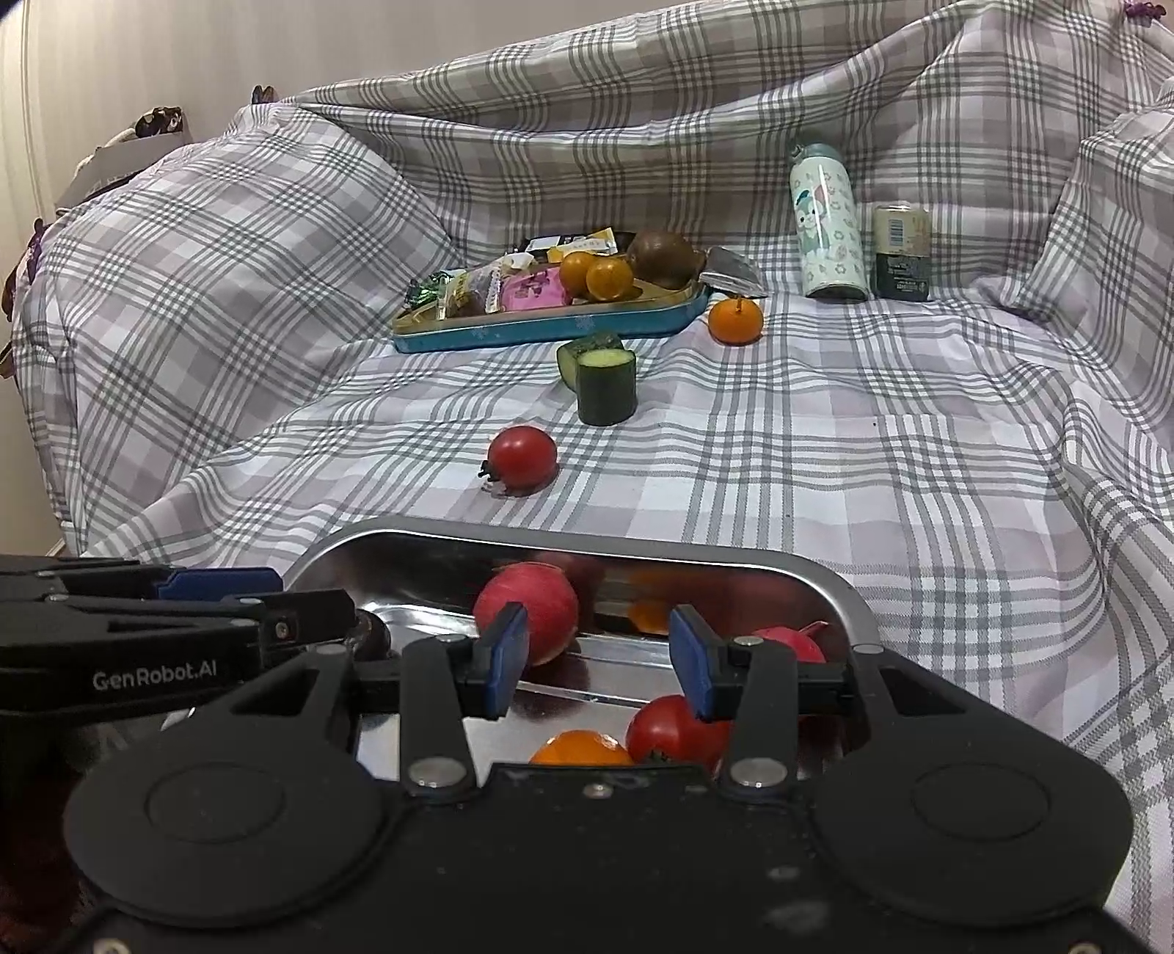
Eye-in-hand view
Query: Find an orange fruit. Give the pixel, then the depth in mm.
Result: (x=580, y=749), 150 millimetres
Query: Point to a loose tomato, then give the depth in mm.
Result: (x=523, y=457), 276 millimetres
Query: Any steel tray in view? Reply YES or NO.
Result: YES
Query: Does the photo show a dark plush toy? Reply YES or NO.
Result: NO
Query: Point to a tangerine.
Result: (x=736, y=320)
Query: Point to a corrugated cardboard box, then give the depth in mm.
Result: not in frame
